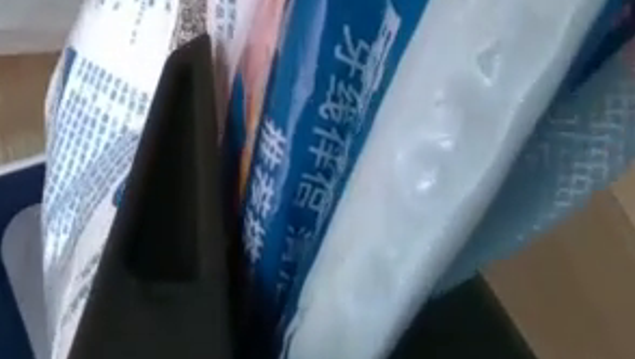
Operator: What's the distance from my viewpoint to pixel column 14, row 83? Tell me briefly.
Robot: Pixel column 14, row 83 lies at roughly 0.266 meters from the camera.
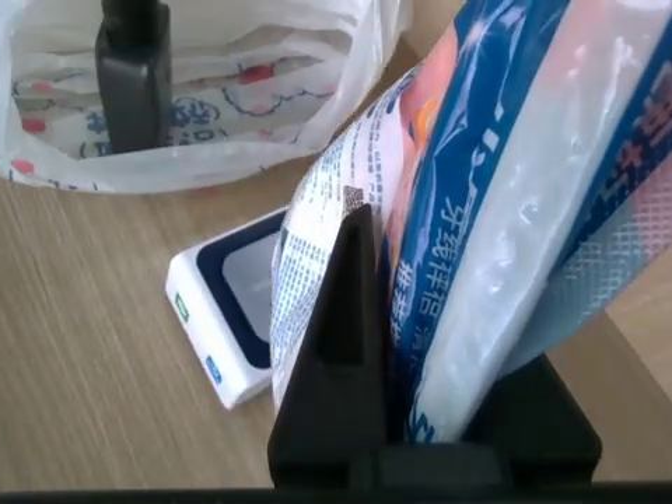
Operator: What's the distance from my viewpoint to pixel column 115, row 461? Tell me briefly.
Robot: Pixel column 115, row 461 lies at roughly 0.276 meters from the camera.
